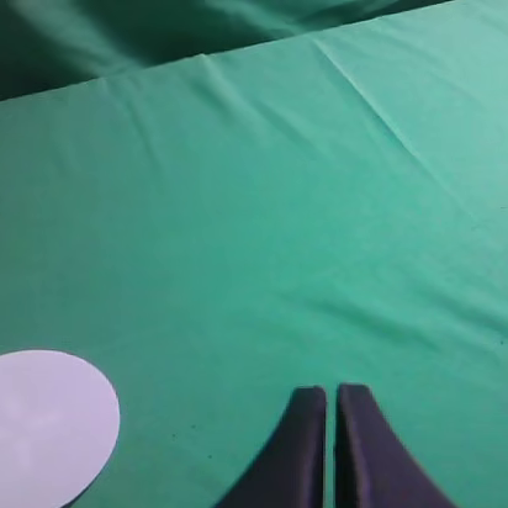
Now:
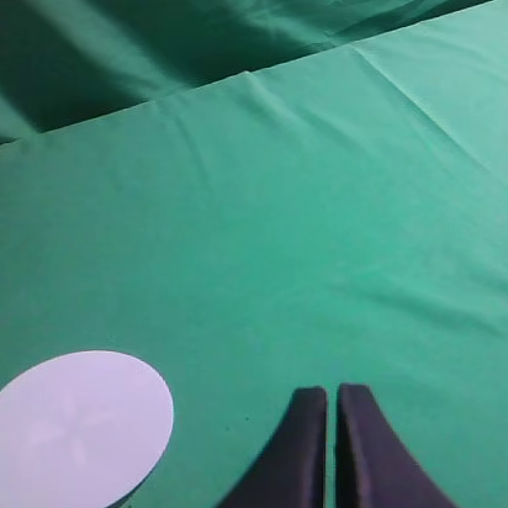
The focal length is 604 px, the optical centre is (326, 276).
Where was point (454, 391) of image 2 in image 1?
[394, 405]
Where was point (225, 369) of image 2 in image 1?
[173, 374]
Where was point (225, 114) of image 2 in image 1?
[178, 99]
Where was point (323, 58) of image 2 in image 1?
[281, 47]
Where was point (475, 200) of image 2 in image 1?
[424, 211]
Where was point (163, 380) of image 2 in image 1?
[109, 383]
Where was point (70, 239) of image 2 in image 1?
[12, 227]
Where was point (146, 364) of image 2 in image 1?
[91, 365]
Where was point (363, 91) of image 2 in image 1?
[320, 87]
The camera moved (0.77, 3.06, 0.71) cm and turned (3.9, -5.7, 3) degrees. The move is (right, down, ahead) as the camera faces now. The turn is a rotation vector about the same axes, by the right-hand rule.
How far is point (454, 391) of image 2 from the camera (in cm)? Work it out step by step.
Same point in image 1: (394, 405)
Lens distortion: small
Corrected for the turn = (394, 405) rotated by (-3.9, 5.7, -3) degrees = (466, 446)
Disparity in y = 446 - 391 = 55 px
Pixels from centre = 446 - 276 = 170 px
Depth = (focal length × move down - pixels from centre × move ahead) / disparity = (604 × 3.06 - 170 × 0.71) / 55 = (1848.24 - 120.7) / 55 = 1727.54 / 55 = 31.4 cm
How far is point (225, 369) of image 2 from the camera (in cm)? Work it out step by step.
Same point in image 1: (173, 374)
Lens distortion: small
Corrected for the turn = (173, 374) rotated by (-3.9, 5.7, -3) degrees = (240, 421)
Disparity in y = 421 - 369 = 52 px
Pixels from centre = 421 - 276 = 145 px
Depth = (focal length × move down - pixels from centre × move ahead) / disparity = (604 × 3.06 - 145 × 0.71) / 52 = (1848.24 - 102.95) / 52 = 1745.29 / 52 = 33.6 cm
